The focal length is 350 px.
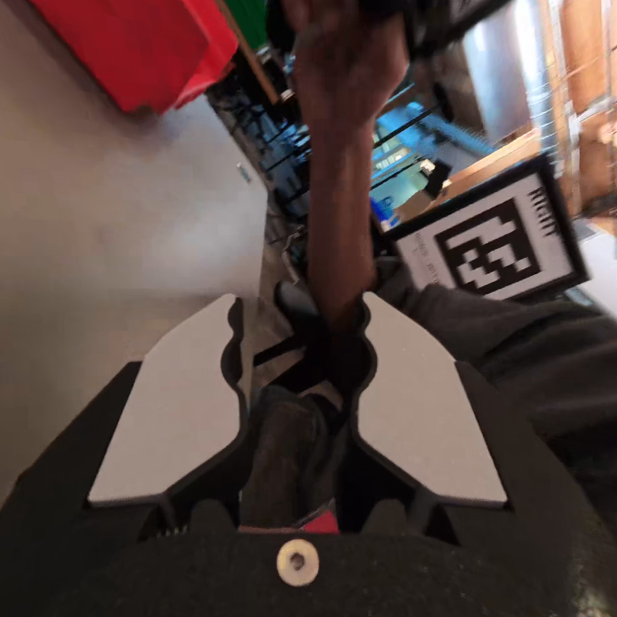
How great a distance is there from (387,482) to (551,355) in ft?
1.230

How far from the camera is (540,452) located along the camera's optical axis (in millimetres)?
68

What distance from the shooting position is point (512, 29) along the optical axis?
3462 millimetres

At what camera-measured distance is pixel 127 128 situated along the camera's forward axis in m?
0.314

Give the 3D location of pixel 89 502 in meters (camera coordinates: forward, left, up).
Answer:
(0.058, 0.038, -0.034)

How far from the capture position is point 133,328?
20.6 cm

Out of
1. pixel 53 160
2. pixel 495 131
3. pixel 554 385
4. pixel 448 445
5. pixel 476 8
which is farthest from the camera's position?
pixel 495 131

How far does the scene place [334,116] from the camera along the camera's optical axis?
30.6 cm

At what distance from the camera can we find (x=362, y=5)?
0.225 m

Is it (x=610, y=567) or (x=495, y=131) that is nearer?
(x=610, y=567)

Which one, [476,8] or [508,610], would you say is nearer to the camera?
[508,610]

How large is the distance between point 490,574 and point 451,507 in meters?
0.013

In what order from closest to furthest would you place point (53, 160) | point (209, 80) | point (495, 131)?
point (53, 160) < point (209, 80) < point (495, 131)

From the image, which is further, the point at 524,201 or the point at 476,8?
the point at 524,201

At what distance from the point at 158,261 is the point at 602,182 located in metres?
5.289

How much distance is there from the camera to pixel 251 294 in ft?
1.250

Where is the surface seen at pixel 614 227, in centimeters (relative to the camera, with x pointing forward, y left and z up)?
(376.9, -323.8, 84.2)

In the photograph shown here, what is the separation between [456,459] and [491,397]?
0.071ft

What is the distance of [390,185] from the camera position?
407.8 cm

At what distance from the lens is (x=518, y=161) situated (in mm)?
4062

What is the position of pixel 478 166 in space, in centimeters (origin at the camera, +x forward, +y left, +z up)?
(410.6, -195.3, 162.5)

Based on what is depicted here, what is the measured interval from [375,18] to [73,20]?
23.2 cm

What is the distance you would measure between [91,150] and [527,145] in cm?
474.5
